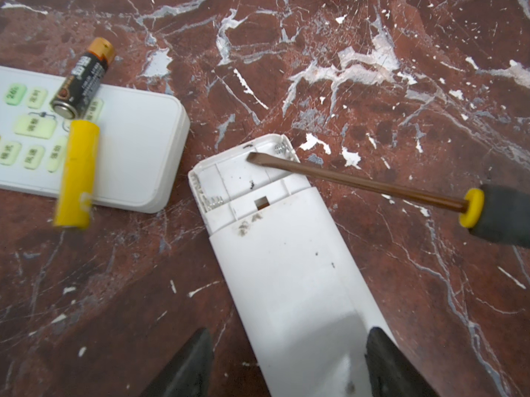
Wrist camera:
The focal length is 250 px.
In image pixel coordinates, with x growing rightward, does the white remote control have a smaller x value than the yellow battery seen at (74, 172)? Answer in JSON.
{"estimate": "no"}
If the camera image is displayed rotated a half-turn, which side, right or left, would the white remote control be on relative to the yellow battery seen at (74, 172)? Answer in JSON.
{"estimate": "left"}
Scanning this photo from bottom to top, which do you reach first, the yellow battery seen at (74, 172) or the white remote control? Answer in JSON.
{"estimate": "the white remote control"}
Should the camera pan left to bring the black-and-copper battery seen at (83, 79) to the centre of the shot? Answer in JSON.
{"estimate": "yes"}
